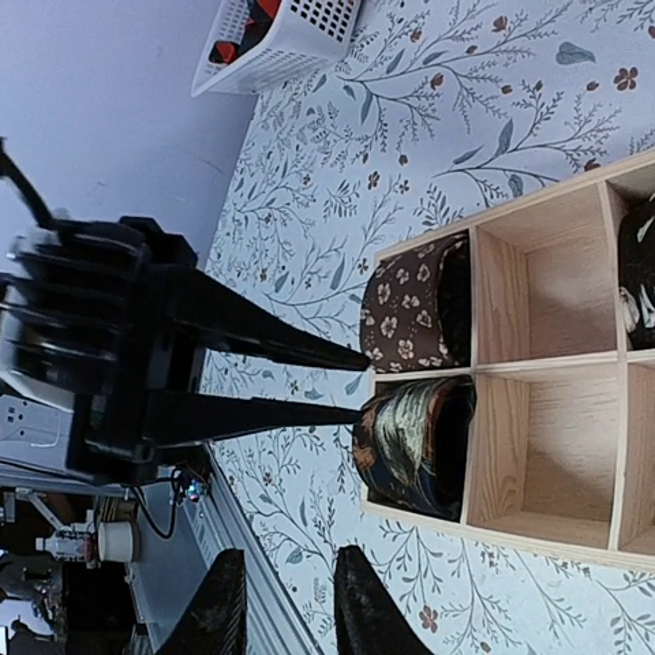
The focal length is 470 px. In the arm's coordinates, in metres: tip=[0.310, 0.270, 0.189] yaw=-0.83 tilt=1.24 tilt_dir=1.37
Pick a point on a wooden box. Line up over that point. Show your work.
Wooden box: pixel (591, 467)
Spot straight below the gripper: (609, 503)
Gap right in the picture: about -0.007 m
Gap up in the picture: about 0.020 m
Picture right, in the arm's axes = (cos(yaw), sin(yaw)) = (cos(-0.83), sin(-0.83)) = (0.675, -0.738)
Picture up, in the arm's axes = (-sin(yaw), cos(yaw)) = (0.738, 0.675)
Move = gap right * picture right + gap up * picture up = -0.007 * (0.675, -0.738) + 0.020 * (0.738, 0.675) = (0.010, 0.019) m
Goal = tip + move = (0.310, 0.270) + (0.010, 0.019) = (0.320, 0.289) m
Distance to move = sqrt(0.010^2 + 0.019^2) = 0.021 m
Lined up to begin with (within 0.02 m)? 0.021 >= 0.02, so no
